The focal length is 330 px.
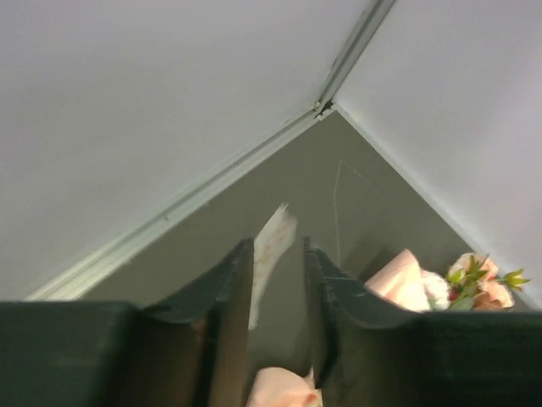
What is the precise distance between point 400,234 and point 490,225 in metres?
0.19

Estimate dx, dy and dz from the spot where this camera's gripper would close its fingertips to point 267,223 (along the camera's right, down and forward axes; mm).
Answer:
(-15, 14, 417)

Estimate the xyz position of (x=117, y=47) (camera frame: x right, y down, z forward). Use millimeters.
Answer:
(-126, -125, 261)

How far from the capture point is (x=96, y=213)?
0.42 meters

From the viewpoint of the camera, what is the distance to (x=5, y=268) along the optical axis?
37.6cm

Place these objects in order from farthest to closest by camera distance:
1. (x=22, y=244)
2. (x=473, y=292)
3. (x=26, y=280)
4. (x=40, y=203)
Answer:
(x=473, y=292), (x=26, y=280), (x=22, y=244), (x=40, y=203)

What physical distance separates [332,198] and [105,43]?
459mm

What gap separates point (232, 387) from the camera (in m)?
0.08

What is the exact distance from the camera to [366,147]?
708mm

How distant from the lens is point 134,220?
51.1 centimetres

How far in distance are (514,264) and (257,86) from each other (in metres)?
0.62

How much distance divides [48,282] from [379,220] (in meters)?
0.56

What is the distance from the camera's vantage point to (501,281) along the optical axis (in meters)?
0.56

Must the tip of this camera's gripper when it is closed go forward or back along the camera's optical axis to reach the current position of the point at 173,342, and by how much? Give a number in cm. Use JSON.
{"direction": "back", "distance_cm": 10.4}

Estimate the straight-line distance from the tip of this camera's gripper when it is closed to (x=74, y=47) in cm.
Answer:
21.5

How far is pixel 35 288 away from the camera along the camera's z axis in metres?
0.45

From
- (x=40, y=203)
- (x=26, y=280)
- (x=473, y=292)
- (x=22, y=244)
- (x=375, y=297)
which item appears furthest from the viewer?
(x=473, y=292)

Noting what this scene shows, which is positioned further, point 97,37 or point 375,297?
point 97,37

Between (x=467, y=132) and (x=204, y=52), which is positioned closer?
(x=204, y=52)

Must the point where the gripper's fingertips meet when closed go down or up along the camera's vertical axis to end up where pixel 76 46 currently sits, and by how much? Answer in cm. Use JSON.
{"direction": "up", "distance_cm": 13.3}

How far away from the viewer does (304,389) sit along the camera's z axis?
0.46 meters

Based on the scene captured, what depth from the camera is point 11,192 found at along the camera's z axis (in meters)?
0.30

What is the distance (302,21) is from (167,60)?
0.21 meters

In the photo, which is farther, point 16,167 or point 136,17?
point 16,167

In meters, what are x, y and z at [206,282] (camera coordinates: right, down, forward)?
(-0.019, 0.022, 0.093)

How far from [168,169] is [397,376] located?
0.47 m

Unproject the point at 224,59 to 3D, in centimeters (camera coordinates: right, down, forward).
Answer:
(-5.8, -16.5, 37.7)
